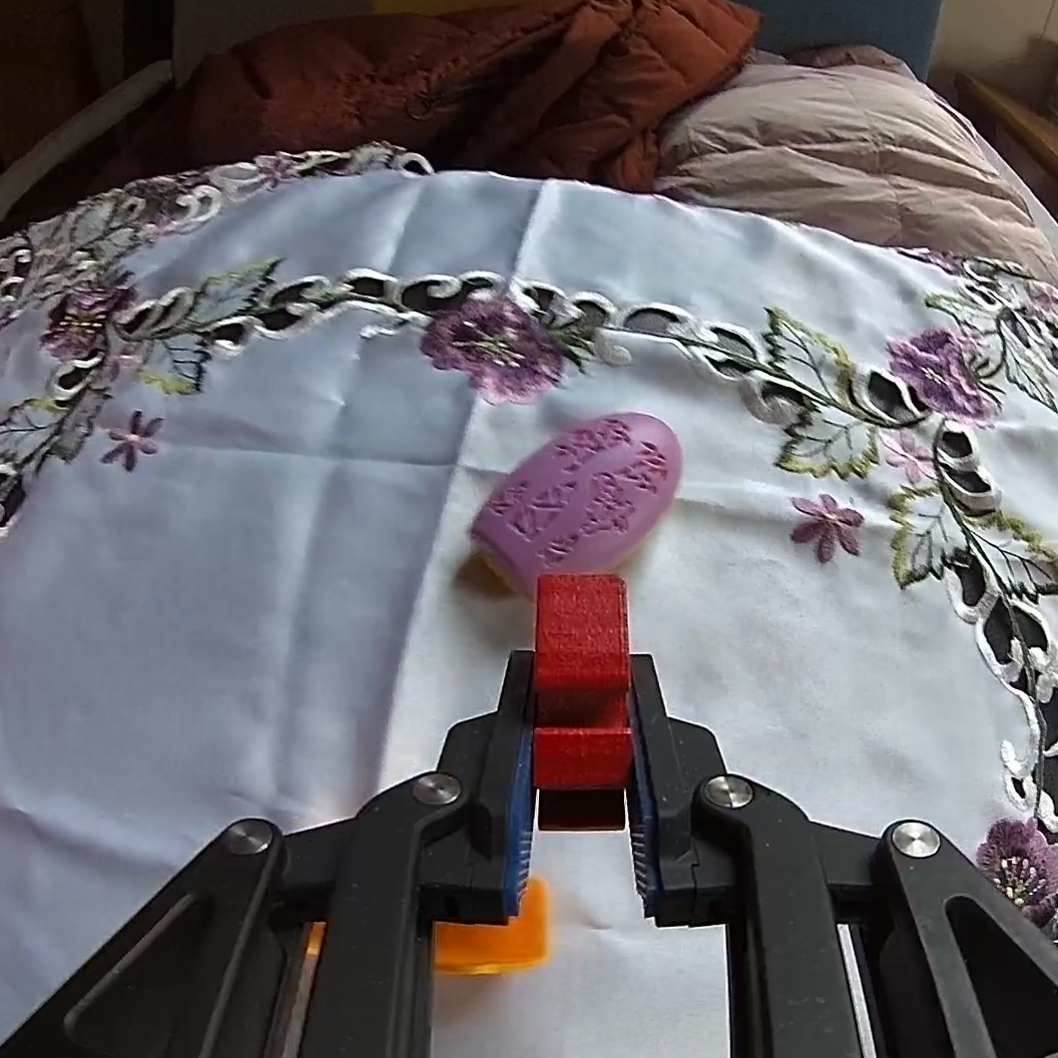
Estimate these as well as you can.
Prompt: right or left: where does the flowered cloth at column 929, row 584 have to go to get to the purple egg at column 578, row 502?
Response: left

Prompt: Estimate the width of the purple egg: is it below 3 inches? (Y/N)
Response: Y

